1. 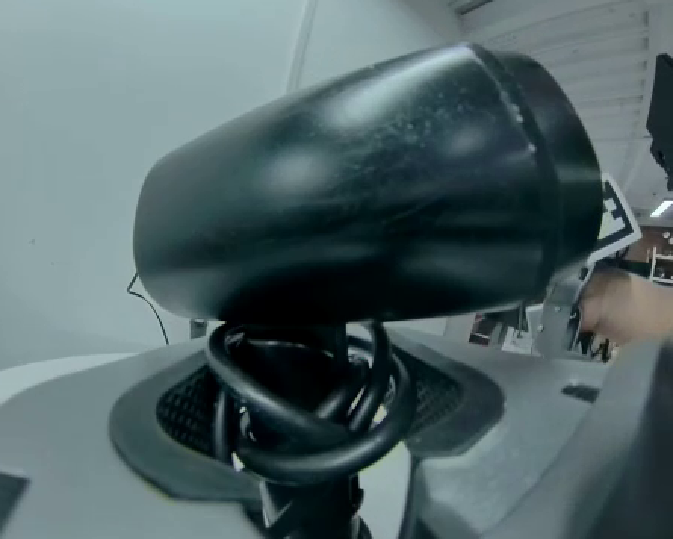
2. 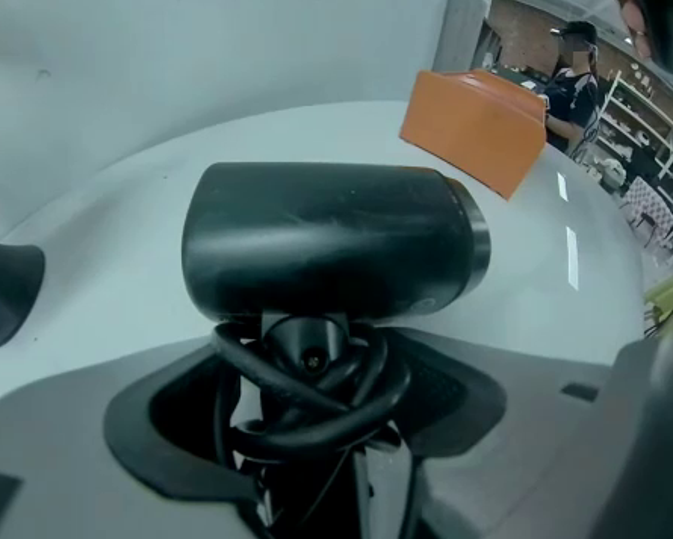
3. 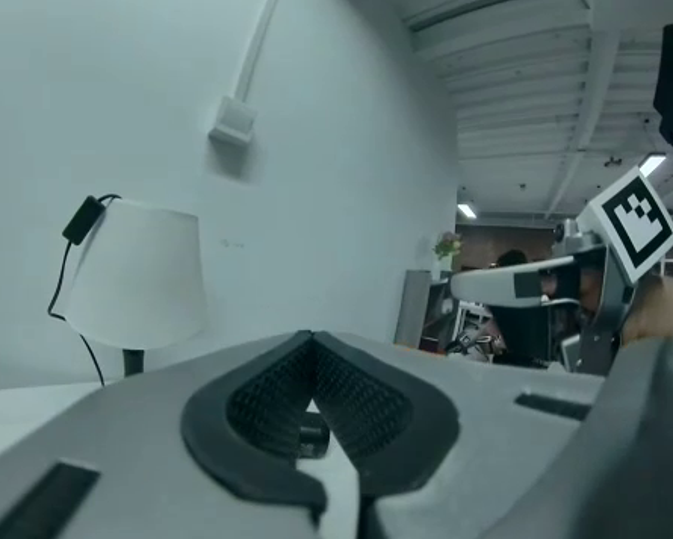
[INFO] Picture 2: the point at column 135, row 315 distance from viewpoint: 10.8 cm
